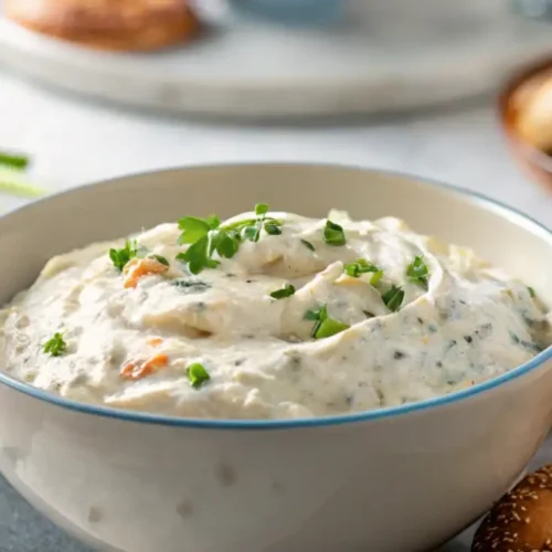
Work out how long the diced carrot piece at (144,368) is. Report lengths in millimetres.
12 millimeters.
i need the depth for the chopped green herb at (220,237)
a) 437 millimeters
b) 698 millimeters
a
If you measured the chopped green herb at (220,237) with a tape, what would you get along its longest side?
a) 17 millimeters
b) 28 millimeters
b
